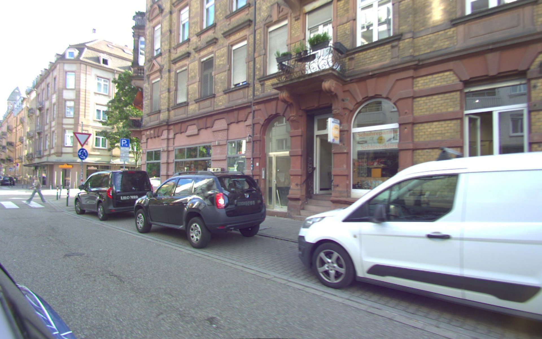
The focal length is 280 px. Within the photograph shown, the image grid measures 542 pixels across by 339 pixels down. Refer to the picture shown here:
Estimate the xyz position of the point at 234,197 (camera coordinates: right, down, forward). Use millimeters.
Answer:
(-694, 600, 6120)

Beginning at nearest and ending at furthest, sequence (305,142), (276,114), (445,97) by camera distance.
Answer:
(445,97), (305,142), (276,114)

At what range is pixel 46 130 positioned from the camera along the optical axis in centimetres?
3964

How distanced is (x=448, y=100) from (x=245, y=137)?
750 cm

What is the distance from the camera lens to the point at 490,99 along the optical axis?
9707mm

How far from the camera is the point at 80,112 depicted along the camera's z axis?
3508cm

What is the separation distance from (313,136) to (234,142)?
152 inches

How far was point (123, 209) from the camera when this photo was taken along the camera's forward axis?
10.1 metres

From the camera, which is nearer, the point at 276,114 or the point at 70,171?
the point at 276,114

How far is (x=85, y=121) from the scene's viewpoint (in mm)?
35369

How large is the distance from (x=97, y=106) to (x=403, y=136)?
39.0 meters

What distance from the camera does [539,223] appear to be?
101 inches

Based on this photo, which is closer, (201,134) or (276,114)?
(276,114)

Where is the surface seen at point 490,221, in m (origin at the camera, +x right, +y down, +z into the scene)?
(2.24, 0.51, 2.82)

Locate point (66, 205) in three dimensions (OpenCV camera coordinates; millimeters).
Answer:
(-10683, 1935, 15009)

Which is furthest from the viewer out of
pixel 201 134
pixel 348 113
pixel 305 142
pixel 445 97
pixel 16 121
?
pixel 16 121

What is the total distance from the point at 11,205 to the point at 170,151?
878cm

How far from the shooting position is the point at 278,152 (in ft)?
40.2

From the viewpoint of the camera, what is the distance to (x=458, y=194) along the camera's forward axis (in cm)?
309

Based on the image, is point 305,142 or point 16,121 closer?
point 305,142

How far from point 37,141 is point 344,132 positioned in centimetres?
5310

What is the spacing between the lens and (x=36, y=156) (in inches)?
1735

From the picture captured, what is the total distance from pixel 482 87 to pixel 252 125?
7590 mm
